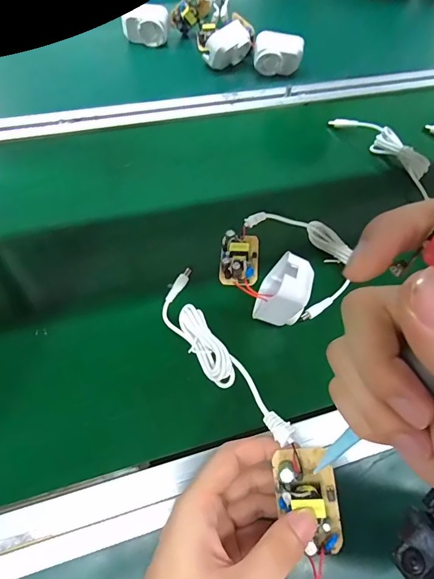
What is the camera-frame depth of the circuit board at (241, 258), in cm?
38.1
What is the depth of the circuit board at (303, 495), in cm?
23.4
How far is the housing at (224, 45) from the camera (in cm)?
56.8
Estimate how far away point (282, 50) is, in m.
0.542
